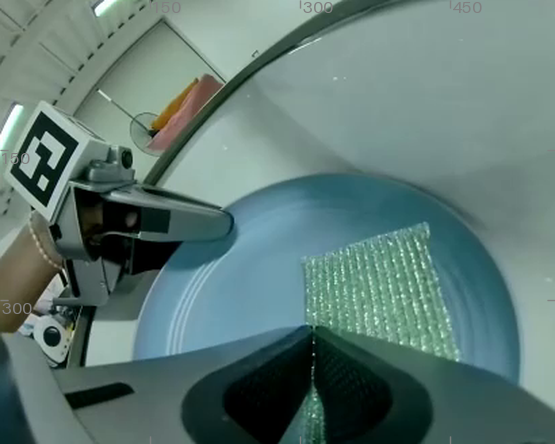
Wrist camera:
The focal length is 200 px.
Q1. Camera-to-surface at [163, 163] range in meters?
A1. roughly 0.25 m

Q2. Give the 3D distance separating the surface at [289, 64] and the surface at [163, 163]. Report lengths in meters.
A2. roughly 0.19 m

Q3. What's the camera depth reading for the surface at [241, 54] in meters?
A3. roughly 3.54 m

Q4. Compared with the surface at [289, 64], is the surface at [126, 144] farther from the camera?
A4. yes

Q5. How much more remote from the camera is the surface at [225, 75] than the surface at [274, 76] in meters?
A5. roughly 3.48 m

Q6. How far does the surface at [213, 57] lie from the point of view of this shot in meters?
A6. roughly 3.40 m

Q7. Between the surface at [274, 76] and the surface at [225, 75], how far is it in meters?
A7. roughly 4.61 m

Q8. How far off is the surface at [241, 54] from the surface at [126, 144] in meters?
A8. roughly 2.82 m

